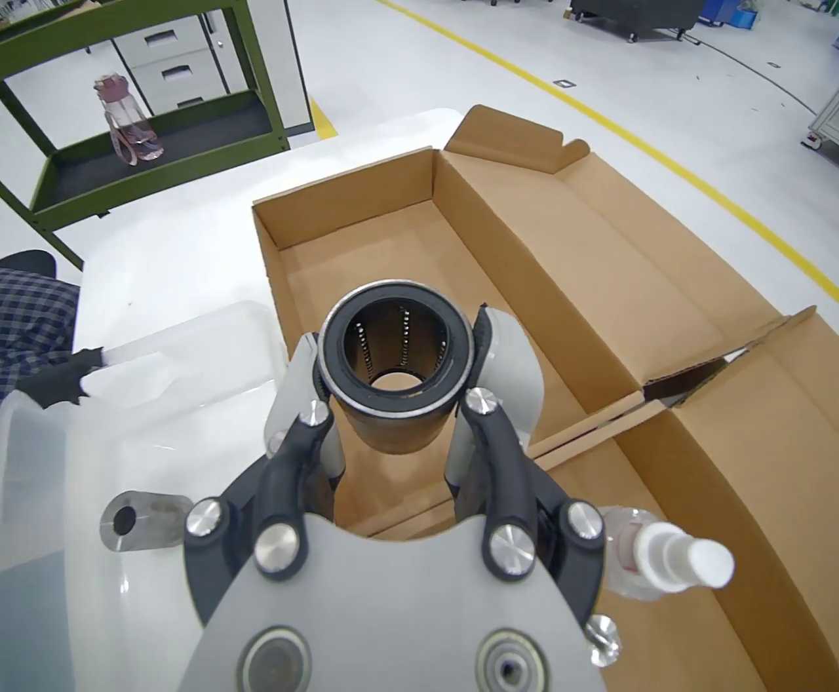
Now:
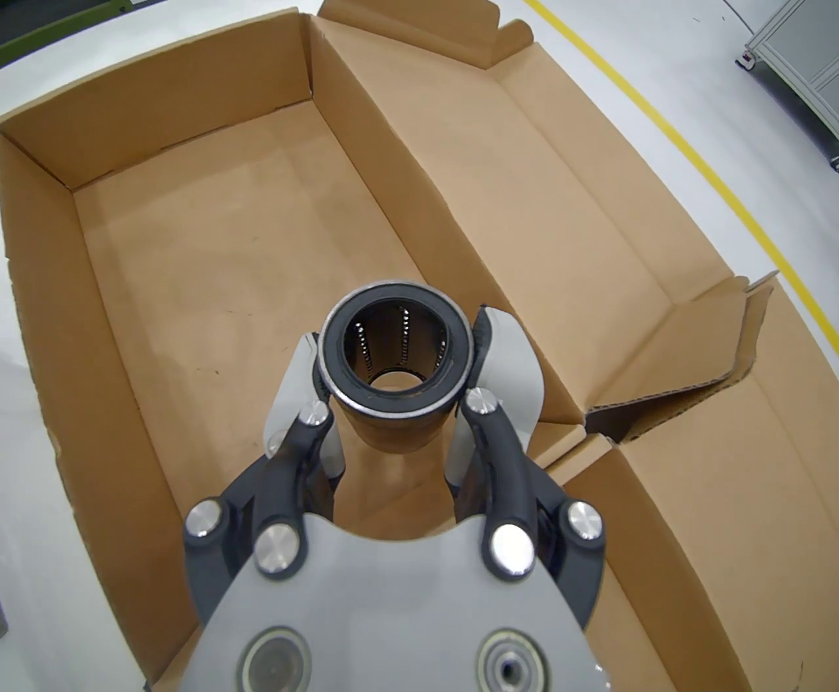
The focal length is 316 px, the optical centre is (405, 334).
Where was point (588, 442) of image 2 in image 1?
[644, 405]
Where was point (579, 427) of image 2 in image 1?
[637, 393]
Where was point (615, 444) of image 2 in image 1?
[667, 407]
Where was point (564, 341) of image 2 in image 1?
[620, 338]
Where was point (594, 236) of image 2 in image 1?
[648, 282]
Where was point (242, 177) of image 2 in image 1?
[387, 246]
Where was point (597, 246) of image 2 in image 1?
[650, 288]
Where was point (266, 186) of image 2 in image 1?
[402, 251]
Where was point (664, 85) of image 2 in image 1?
[729, 172]
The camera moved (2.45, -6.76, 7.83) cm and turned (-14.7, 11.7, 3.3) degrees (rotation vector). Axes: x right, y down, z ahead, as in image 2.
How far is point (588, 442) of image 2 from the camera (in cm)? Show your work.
Match in image 1: (644, 405)
Lens distortion: too large to triangulate
Depth by eye ≈ 14.4 cm
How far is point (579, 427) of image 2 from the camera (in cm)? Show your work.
Match in image 1: (637, 393)
Lens distortion: too large to triangulate
Depth by eye ≈ 14.5 cm
